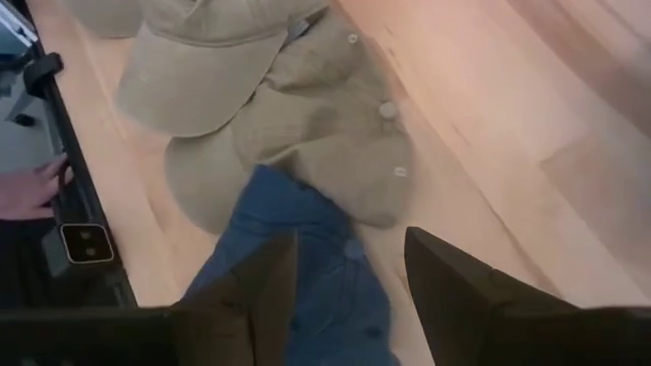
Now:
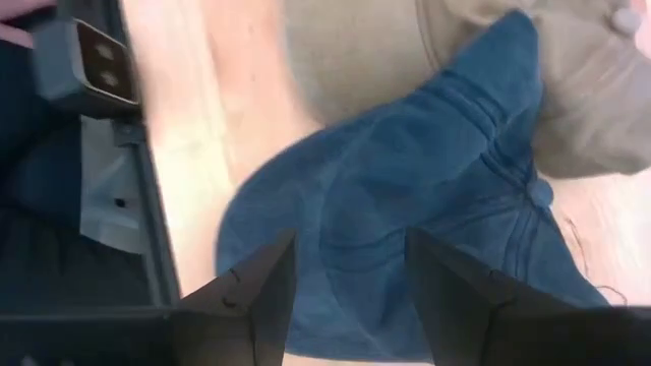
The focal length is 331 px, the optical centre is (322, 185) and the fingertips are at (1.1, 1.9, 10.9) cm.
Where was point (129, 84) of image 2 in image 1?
[107, 247]
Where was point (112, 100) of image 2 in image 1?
[94, 264]
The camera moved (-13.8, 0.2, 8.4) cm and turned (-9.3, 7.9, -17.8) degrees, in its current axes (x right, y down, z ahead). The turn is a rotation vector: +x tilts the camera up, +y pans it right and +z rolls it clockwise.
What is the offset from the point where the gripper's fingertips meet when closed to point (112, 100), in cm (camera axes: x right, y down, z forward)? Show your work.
Match in image 1: (94, 264)
Lens distortion: small
Corrected for the turn = (94, 264) rotated by (9.3, -7.9, 17.8) degrees = (15, 127)
Disparity in x = 15 − 112 = -97 px
Pixels from centre = 15 − 322 = -307 px
Depth = (focal length × move right − pixels from centre × move ahead) ÷ disparity = (331 × (-13.8) − (-307) × 8.4) ÷ (-97) = (-4567.8 − (-2578.8)) ÷ (-97) = -1989 ÷ (-97) = 20.5 cm
Right of the camera ≈ -13.2 cm
Down from the camera ≈ -5.3 cm
Offset = (right, down, depth) − fingertips = (-13.2, -5.3, 20.5) − (1.1, 1.9, 10.9) = (-14.3, -7.2, 9.6) cm
Would closing now pinch that exact spot? no
